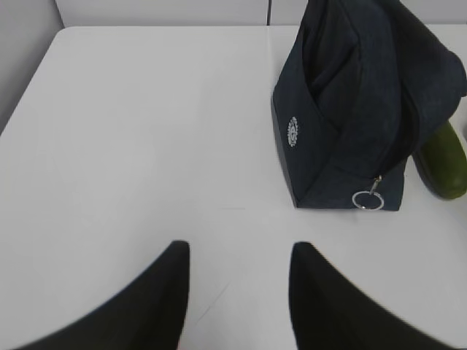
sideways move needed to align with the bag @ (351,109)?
Right: 0.096 m
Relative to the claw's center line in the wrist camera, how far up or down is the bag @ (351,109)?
Up: 0.008 m
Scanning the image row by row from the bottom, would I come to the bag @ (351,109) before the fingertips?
No
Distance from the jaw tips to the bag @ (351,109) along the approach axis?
0.202 m
